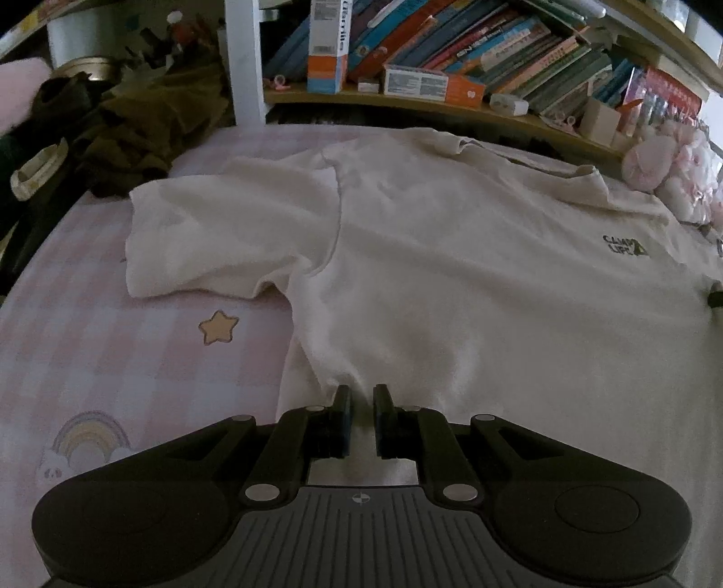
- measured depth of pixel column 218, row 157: 33.7 cm.
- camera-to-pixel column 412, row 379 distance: 17.1 cm.
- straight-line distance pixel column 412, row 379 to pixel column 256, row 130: 38.5 cm.
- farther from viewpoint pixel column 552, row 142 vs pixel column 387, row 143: Pixel column 552, row 142.
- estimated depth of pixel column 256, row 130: 38.6 cm.
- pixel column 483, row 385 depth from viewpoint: 17.8 cm.
